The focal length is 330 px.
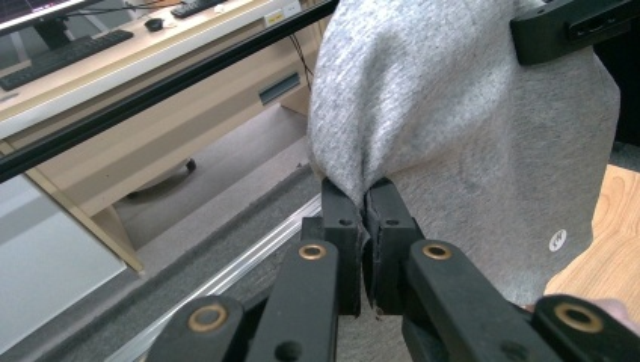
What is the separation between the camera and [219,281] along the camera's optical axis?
47.34 inches

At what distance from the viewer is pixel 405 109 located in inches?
4.08

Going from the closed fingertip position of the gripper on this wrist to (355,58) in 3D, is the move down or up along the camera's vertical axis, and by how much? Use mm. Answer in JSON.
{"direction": "up", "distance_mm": 44}

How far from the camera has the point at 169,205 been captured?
1598 mm

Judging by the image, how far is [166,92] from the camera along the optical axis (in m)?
0.815

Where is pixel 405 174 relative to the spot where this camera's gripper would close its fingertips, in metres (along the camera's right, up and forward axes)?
(0.025, 0.010, 0.020)

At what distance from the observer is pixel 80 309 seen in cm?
122.2

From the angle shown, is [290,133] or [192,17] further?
[290,133]

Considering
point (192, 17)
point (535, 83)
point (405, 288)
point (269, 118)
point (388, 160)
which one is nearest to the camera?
point (405, 288)

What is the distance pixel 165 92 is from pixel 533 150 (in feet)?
2.729

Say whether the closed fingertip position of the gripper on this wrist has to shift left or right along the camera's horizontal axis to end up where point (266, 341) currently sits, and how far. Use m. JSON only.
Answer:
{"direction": "left", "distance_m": 0.018}

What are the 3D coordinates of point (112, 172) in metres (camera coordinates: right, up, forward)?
(-0.725, 0.029, 1.133)

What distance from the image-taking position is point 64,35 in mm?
1268

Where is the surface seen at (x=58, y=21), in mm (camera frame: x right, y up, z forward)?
(-1004, 609, 1243)

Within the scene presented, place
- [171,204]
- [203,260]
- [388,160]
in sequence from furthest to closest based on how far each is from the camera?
[171,204], [203,260], [388,160]

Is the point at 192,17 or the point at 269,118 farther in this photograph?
the point at 269,118

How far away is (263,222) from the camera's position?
1.374 m

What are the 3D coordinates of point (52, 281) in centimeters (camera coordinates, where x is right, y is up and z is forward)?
(-92.4, -34.5, 111.7)

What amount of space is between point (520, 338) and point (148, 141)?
130.2 centimetres

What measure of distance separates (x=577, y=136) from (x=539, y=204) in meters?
0.044

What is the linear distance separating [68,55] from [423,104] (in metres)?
1.407

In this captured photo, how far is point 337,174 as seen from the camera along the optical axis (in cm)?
10.1

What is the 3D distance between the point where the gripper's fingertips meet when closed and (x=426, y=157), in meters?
0.040

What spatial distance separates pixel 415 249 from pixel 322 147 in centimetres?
4.5

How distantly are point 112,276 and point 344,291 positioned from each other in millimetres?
1469

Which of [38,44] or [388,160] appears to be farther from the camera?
[38,44]

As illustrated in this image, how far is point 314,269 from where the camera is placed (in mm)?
66
